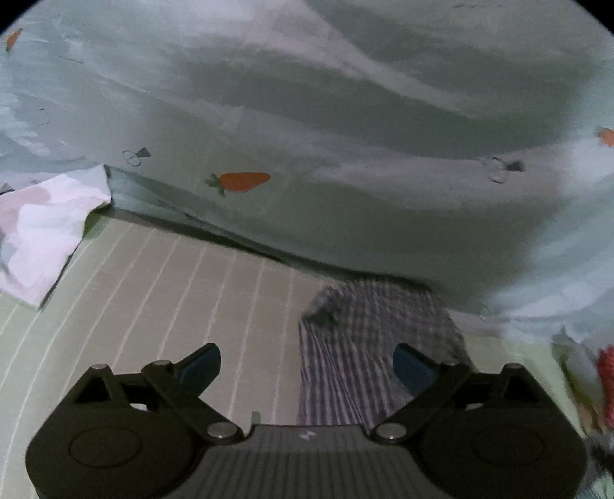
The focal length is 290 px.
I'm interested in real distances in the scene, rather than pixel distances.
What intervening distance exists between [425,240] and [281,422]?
22.7 cm

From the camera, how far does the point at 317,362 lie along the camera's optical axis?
25.3 centimetres

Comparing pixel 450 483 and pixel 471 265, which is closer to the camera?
pixel 450 483

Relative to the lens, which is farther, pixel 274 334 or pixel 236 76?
pixel 274 334

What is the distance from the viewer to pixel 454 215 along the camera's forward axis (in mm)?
250

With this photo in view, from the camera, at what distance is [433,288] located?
13.74 inches

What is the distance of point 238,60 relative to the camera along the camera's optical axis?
0.171 m

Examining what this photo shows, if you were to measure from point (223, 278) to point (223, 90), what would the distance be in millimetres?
202

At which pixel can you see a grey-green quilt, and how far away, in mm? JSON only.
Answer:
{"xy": [307, 134], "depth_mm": 216}

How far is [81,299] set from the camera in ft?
0.775

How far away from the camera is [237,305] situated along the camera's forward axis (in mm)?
301

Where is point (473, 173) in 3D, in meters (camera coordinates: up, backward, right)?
(0.097, -0.216, 0.153)

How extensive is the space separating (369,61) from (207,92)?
13.4cm

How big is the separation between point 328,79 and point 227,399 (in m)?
0.273

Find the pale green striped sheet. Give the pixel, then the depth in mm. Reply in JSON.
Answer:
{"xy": [161, 292], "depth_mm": 280}

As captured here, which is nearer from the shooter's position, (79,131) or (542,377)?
(79,131)

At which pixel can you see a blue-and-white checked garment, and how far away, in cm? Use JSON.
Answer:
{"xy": [368, 346], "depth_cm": 26.9}

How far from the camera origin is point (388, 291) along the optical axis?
0.334 m

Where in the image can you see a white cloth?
(42,227)

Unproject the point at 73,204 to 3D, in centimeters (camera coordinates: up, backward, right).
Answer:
(9.7, -27.2, -29.9)

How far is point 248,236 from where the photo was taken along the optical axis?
33.4 cm
